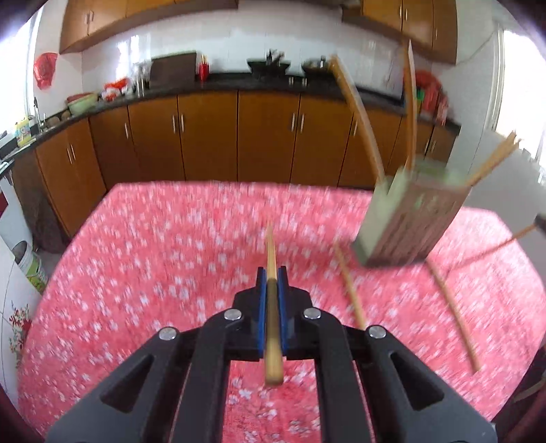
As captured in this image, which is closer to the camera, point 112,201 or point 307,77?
point 112,201

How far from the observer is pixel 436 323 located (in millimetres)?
192

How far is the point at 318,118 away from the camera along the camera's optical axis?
1.233m

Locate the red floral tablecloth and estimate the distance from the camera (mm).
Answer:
(153, 255), 248 mm

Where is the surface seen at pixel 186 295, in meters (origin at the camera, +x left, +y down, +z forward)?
(0.097, 0.084, 0.212)

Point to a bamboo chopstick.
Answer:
(271, 245)

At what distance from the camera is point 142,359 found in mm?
49

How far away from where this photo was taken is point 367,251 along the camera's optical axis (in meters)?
0.256

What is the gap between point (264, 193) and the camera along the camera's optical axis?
38.2 cm

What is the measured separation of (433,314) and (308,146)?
51.96 inches

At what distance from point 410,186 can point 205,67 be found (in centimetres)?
178.3

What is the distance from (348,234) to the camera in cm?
31.6

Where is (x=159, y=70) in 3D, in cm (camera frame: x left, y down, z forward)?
(95.5, -127.9, 123.5)

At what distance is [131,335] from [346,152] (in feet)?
5.075

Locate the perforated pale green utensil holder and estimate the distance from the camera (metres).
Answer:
(410, 221), 0.213 metres

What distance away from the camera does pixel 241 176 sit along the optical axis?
1.465 meters

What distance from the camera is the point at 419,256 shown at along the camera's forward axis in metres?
0.263

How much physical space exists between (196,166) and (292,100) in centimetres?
78.0

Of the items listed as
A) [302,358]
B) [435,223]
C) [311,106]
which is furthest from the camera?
[311,106]

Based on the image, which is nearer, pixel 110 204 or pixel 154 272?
pixel 154 272
